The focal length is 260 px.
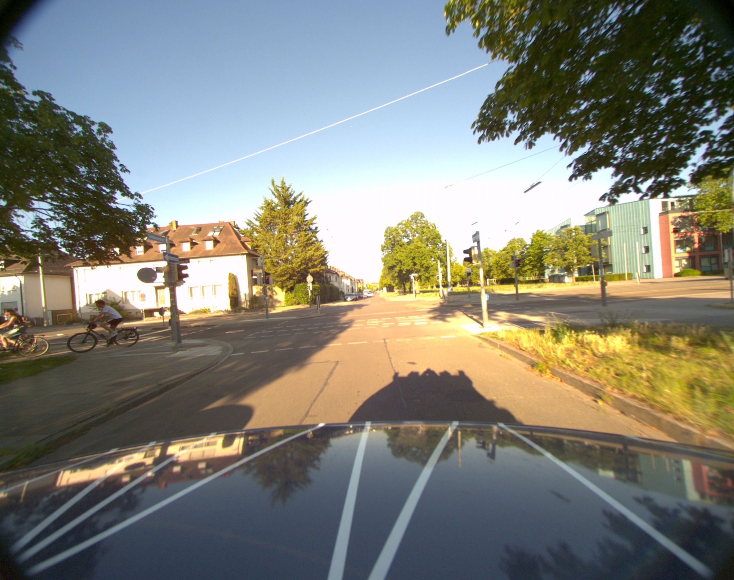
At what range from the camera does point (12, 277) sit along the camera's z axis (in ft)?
109

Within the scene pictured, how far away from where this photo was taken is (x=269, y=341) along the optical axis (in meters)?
9.90

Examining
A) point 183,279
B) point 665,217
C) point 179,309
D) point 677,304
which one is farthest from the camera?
point 665,217

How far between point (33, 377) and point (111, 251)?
4.39 meters

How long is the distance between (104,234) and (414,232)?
3652 centimetres

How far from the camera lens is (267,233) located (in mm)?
31966

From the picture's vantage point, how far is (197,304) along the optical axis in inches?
1309

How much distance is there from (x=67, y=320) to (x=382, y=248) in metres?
45.0

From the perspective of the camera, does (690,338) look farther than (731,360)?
Yes

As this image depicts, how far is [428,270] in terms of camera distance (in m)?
38.0

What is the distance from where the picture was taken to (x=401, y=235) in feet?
133

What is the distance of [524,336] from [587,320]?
3.81 metres

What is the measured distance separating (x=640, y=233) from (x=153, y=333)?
67633 millimetres

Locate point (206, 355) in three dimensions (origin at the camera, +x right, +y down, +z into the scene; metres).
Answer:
(-5.16, 2.00, 8.20)

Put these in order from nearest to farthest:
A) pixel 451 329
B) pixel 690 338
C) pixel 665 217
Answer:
pixel 690 338
pixel 451 329
pixel 665 217

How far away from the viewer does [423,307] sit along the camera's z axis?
66.1 ft

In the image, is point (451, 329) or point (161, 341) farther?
point (161, 341)

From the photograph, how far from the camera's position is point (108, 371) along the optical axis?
6757mm

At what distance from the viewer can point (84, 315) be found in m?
33.2

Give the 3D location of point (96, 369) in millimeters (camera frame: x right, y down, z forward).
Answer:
(-7390, 2085, 7016)

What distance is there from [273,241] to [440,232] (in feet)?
74.2

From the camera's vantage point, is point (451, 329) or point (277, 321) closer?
point (451, 329)

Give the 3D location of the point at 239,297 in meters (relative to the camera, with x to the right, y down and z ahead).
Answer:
(-16.54, 0.54, 33.17)
